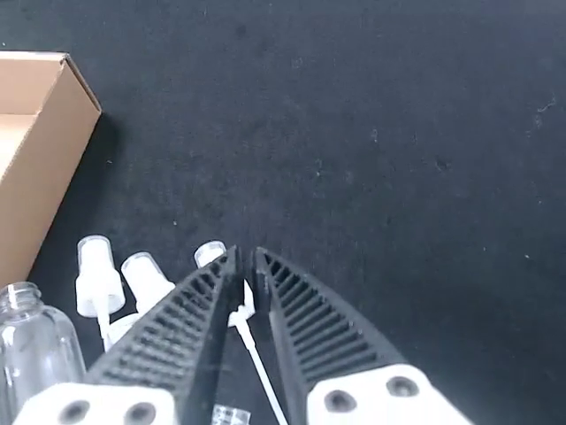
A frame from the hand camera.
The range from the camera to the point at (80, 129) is 280 mm.
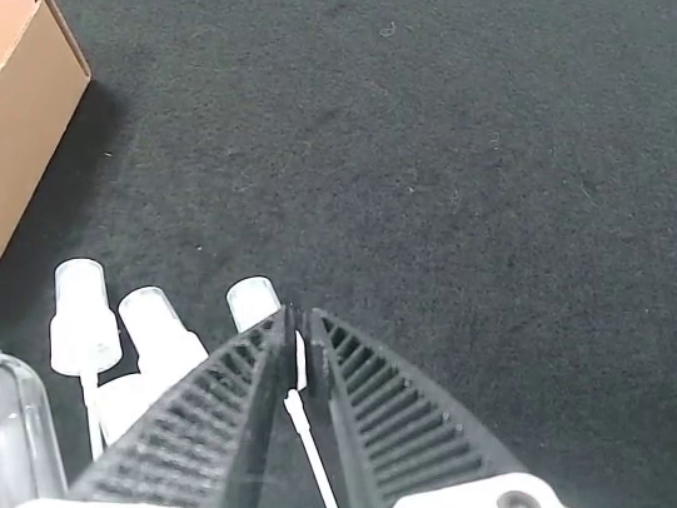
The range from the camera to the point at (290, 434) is 194 mm.
